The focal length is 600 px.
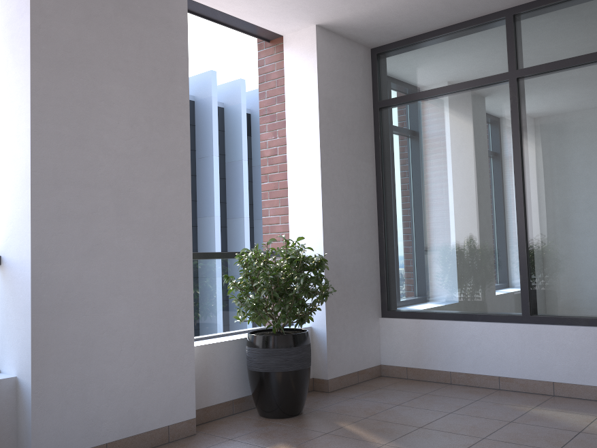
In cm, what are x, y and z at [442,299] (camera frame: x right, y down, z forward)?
(118, 62, 493)

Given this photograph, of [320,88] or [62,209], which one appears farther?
[320,88]

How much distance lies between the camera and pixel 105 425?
321cm

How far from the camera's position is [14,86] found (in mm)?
3126

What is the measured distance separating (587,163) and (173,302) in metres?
2.99

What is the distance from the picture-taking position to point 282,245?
5.00m

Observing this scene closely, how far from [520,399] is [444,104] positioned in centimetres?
236

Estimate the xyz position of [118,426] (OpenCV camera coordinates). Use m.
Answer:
(-0.97, 1.09, 3.27)

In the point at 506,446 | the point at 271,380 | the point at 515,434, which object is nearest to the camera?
the point at 506,446

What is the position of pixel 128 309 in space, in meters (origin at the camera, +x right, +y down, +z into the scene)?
(-0.94, 0.47, 3.36)

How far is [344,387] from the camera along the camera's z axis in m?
4.81

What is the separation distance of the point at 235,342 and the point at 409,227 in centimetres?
187

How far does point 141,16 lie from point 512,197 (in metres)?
2.93

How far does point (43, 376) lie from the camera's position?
117 inches

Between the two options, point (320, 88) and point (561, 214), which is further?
point (320, 88)

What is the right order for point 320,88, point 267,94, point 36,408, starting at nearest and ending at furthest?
1. point 36,408
2. point 320,88
3. point 267,94

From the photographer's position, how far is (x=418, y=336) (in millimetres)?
4993

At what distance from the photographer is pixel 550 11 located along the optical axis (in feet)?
14.5

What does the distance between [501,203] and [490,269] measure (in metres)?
0.52

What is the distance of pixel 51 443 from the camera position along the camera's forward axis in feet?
9.80

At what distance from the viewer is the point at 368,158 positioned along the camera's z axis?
5277 millimetres

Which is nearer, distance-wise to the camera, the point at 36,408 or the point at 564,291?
the point at 36,408

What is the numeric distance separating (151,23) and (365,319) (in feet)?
9.45
